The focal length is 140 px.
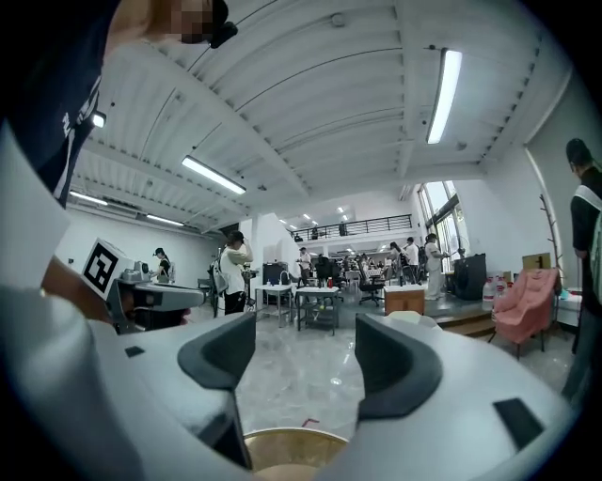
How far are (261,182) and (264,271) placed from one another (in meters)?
2.121

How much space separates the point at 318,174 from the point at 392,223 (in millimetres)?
3579

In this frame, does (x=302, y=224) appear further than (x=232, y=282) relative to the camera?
Yes

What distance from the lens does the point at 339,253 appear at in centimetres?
539.9

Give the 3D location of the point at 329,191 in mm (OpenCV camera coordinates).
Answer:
(547, -1097, 2901)

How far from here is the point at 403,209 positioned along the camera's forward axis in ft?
14.495

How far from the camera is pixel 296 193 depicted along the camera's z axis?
126.43 inches

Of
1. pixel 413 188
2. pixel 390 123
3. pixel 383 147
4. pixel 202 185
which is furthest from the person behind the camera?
pixel 413 188

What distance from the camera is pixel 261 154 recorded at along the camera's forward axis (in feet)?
6.000

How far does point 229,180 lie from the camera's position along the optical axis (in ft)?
6.914

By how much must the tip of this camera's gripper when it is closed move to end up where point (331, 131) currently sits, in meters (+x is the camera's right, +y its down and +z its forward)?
(0.381, -1.557, 1.524)

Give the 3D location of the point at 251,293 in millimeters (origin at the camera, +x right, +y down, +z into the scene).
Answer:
(-1319, 1285, 3374)

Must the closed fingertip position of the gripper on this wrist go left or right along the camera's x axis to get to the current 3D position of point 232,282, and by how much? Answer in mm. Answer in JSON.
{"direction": "left", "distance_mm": 863}

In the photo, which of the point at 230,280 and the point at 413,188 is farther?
the point at 413,188

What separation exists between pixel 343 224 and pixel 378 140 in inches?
138.16

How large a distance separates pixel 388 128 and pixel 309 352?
10.631ft

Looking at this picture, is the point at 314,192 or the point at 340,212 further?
the point at 340,212

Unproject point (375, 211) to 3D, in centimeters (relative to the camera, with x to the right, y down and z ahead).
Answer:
(260.1, -112.4, 479.1)

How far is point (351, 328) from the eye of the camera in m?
2.326

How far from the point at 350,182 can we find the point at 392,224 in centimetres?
295.3

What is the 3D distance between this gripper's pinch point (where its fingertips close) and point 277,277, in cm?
337.3

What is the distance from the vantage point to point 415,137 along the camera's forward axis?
1.355 metres

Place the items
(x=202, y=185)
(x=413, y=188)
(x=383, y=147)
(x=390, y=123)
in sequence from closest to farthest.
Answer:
(x=390, y=123) < (x=383, y=147) < (x=202, y=185) < (x=413, y=188)

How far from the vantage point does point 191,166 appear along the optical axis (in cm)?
161.3

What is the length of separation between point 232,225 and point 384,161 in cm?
466.3

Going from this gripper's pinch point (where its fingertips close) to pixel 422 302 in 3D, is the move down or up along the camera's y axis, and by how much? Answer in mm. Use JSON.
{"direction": "down", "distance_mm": 819}

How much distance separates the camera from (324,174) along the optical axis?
257.0 cm
